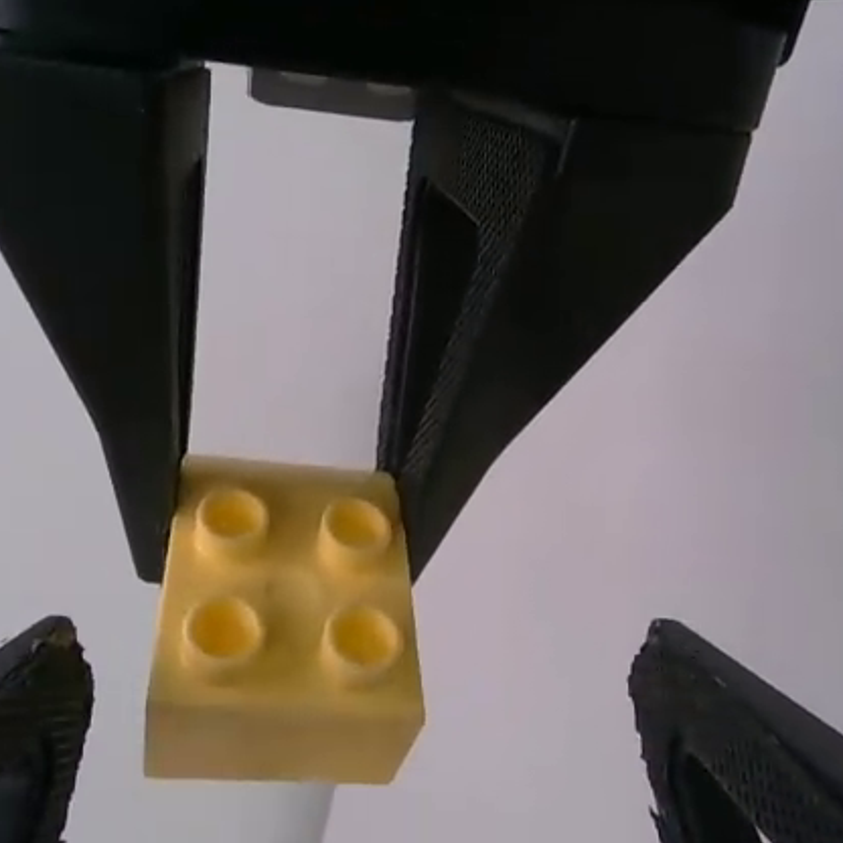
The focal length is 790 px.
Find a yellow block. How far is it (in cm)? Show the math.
Position in the image: (284, 619)
Opposite edges: (282, 781), (297, 467)
Span in the image = sqrt((297 - 282)^2 + (781 - 467)^2) = 314 px
True span: about 3.9 cm
Distance from the camera = focal length * true span / span in the image = 790 * 3.9 / 314 = 9.8 cm
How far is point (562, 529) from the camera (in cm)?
32.1
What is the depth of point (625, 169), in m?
0.073
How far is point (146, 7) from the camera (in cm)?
6.1
